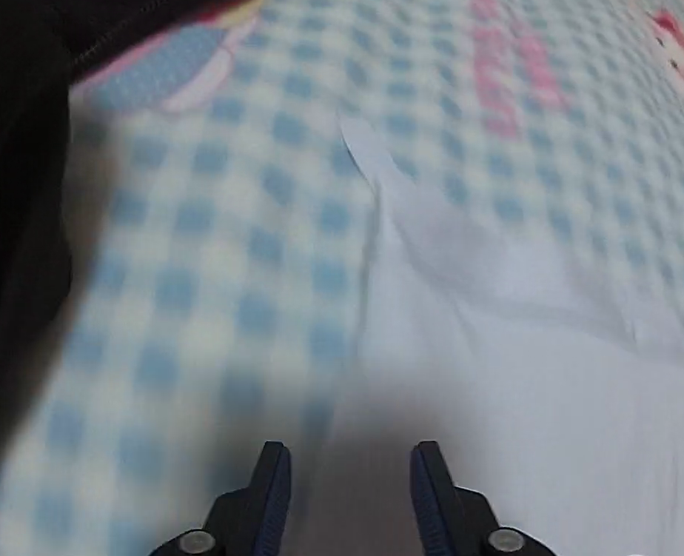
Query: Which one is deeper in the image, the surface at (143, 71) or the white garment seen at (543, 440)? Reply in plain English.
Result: The surface at (143, 71) is further.
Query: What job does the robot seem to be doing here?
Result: handling white cloth
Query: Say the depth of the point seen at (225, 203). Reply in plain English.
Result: 6.2 inches from the camera.
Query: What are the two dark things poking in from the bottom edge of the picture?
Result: gripper fingers
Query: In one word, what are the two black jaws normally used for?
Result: gripping
